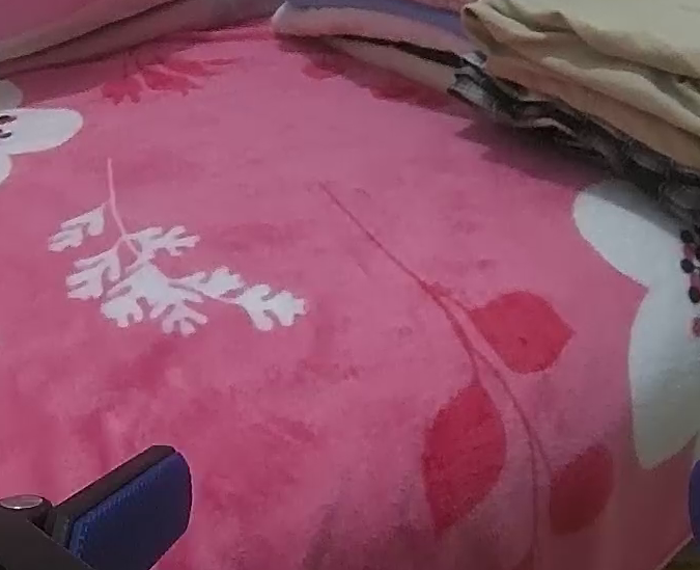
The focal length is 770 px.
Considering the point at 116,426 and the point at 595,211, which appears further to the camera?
the point at 595,211

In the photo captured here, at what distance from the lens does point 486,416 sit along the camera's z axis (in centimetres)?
31.2

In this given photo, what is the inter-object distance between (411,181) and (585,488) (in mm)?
211

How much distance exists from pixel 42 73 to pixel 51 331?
16.10 inches

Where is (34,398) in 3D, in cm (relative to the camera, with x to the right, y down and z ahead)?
(-12.9, 4.6, 29.7)

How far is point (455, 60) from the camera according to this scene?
1.867 feet

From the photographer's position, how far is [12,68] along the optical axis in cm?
64.3

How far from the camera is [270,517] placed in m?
0.265

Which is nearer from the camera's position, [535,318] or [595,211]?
[535,318]

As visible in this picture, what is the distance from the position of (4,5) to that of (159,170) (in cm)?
24.2

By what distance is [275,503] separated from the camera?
0.269 metres

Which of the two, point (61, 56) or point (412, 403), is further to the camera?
point (61, 56)

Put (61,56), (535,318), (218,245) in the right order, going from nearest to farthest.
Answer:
(535,318), (218,245), (61,56)

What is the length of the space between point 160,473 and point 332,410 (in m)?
0.174

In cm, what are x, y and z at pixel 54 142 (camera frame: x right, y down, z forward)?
(-21.8, -10.2, 53.5)

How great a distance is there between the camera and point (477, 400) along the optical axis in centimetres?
31.5

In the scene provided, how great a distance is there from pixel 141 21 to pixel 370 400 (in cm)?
52.5

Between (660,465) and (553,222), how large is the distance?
14.5 centimetres

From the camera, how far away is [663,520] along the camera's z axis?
41.6 cm

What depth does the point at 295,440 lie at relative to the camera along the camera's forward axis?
0.949ft

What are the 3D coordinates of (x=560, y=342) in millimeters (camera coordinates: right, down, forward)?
(96, 26, 345)

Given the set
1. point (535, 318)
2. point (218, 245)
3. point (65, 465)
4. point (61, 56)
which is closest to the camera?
point (65, 465)

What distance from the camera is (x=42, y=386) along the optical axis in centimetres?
30.2
